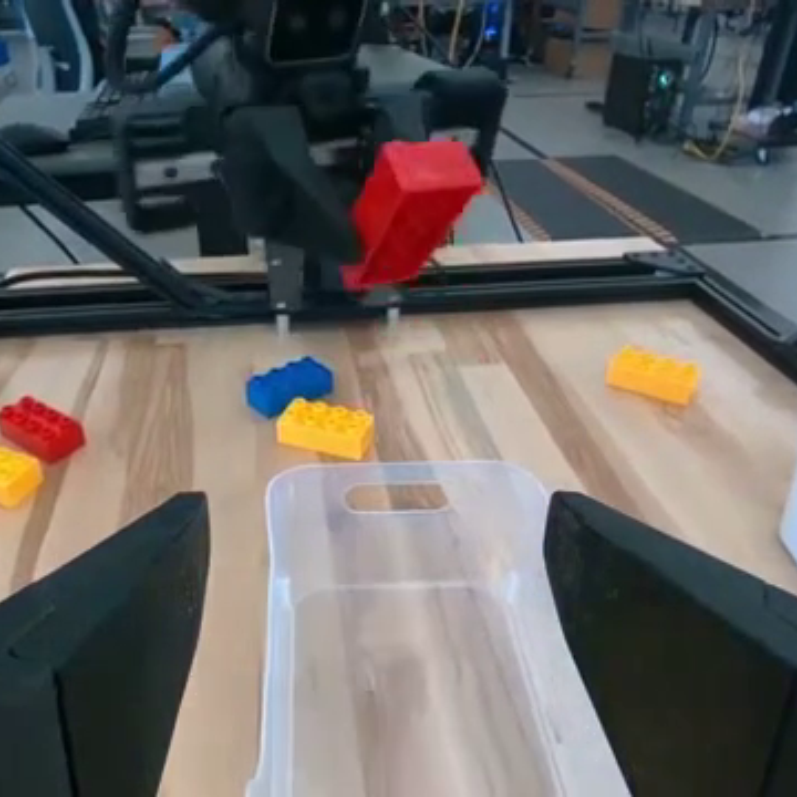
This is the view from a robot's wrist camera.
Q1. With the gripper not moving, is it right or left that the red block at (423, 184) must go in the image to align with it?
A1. left

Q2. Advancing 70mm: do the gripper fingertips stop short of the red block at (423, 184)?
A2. yes

